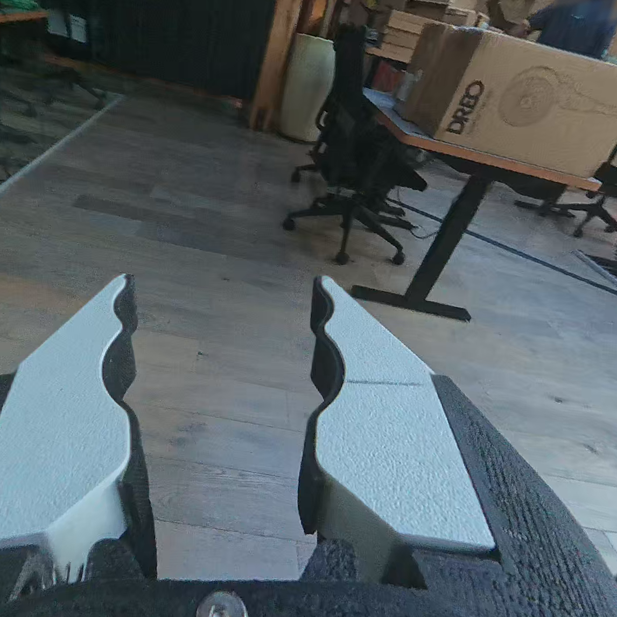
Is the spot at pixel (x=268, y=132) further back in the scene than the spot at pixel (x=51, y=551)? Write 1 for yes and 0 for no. 1
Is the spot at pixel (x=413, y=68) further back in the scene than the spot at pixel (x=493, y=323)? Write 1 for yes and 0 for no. 0
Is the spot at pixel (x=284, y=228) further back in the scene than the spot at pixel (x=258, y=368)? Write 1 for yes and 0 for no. 1
